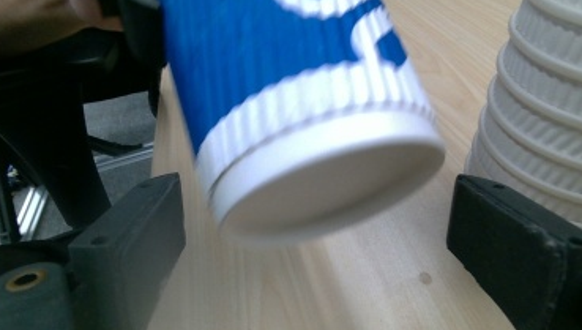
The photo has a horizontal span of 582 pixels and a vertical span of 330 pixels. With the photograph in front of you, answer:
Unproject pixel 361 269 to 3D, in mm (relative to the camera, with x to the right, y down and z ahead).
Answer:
(37, 55, 180)

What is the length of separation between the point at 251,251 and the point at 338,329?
0.064 metres

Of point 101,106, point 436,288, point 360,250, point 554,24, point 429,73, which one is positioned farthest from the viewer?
point 101,106

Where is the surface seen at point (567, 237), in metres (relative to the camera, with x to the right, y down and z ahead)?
(0.053, 0.014, 0.066)

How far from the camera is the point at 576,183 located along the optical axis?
12.0 centimetres

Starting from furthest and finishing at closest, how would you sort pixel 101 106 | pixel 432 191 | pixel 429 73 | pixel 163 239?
pixel 101 106 > pixel 429 73 > pixel 432 191 > pixel 163 239

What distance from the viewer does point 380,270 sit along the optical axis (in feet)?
0.582

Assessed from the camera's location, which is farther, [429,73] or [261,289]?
[429,73]

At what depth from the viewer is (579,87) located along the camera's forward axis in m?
0.104

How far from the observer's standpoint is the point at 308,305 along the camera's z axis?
169 millimetres

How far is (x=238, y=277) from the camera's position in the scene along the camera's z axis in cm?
18.6

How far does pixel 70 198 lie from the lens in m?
0.426

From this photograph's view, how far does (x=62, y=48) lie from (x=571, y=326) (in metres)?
0.406

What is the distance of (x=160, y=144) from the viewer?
284mm

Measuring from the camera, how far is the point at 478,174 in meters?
0.159

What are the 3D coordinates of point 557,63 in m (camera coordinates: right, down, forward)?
(0.081, -0.031, 0.105)

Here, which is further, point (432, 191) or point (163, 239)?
point (432, 191)

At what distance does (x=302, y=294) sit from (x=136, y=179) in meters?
1.141

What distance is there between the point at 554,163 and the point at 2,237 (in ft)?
4.270

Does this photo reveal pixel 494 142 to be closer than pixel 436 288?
Yes

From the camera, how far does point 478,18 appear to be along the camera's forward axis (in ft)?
1.172

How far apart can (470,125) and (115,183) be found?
1189 mm

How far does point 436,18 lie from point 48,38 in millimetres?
383
